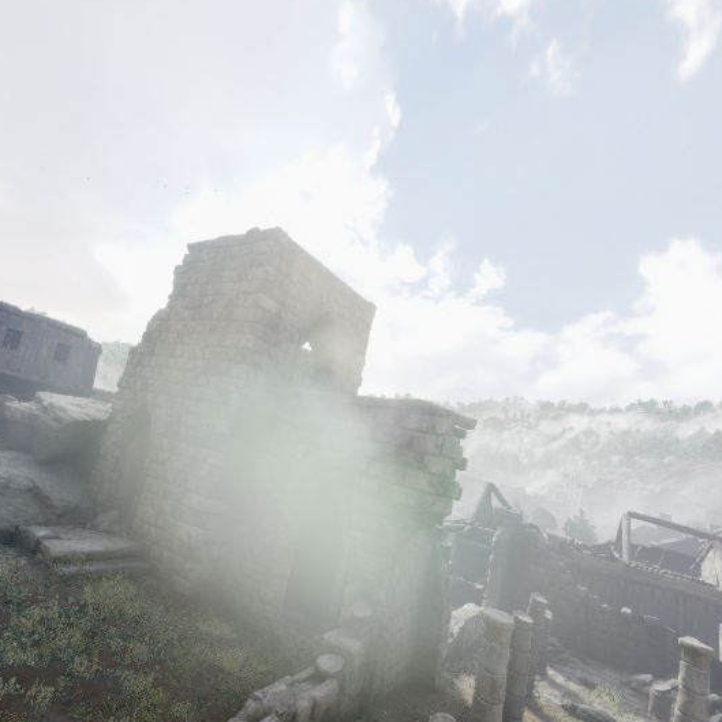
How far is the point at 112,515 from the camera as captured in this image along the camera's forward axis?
13276 mm

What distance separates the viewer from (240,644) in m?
9.64

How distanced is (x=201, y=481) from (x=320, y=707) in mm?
6286

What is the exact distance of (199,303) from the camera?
45.6ft

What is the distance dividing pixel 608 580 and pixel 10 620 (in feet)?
94.6

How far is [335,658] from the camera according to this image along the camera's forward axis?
8167mm

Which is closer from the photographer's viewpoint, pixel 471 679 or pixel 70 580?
pixel 70 580

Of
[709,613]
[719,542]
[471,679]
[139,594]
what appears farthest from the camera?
[719,542]

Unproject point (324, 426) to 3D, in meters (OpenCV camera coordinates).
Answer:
(-1.00, 1.75, 11.41)

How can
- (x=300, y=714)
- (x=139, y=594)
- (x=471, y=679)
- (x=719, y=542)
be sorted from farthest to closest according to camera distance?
(x=719, y=542) > (x=471, y=679) > (x=139, y=594) > (x=300, y=714)

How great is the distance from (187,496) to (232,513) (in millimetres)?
1328

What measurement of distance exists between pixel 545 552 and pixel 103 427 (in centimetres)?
2120

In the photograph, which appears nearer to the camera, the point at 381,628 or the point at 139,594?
the point at 381,628

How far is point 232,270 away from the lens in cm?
1351

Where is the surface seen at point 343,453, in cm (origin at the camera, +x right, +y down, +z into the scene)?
(-47, 236, 1086)

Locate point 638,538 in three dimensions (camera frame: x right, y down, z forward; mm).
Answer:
(34863, 22571, 55600)

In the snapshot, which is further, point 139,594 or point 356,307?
point 356,307

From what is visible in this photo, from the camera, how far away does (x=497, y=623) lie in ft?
26.6

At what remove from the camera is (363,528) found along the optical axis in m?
9.98

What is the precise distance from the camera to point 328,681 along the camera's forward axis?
766 centimetres

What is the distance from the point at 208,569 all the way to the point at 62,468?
7167mm

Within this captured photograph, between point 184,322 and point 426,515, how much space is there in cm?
968

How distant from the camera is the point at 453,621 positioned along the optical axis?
53.2ft
